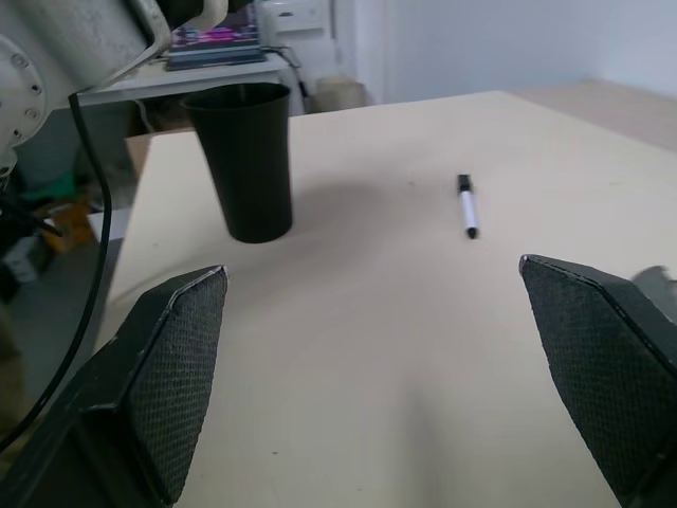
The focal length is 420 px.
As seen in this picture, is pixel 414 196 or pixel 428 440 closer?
pixel 428 440

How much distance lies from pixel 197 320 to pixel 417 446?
147mm

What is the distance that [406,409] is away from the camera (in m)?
0.21

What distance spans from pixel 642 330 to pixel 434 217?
1.008 feet

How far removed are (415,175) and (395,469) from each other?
316mm

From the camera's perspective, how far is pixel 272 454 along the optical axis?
0.632 ft

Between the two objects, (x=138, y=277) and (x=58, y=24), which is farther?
(x=138, y=277)

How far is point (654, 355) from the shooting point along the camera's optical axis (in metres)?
0.06

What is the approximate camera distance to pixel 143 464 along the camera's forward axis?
0.06 metres

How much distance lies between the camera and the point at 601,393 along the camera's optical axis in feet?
0.23

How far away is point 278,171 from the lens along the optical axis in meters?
0.33

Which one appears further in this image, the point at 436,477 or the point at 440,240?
the point at 440,240

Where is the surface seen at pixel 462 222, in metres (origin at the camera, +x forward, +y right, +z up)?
(0.354, 0.112, 0.025)

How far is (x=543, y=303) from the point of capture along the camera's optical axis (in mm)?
92

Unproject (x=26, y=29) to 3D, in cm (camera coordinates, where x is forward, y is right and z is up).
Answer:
(18.0, -13.3, 9.7)

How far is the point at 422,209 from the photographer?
37.9 centimetres

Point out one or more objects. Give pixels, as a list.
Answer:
- black cup (244,159)

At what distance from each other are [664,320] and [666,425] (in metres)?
0.02
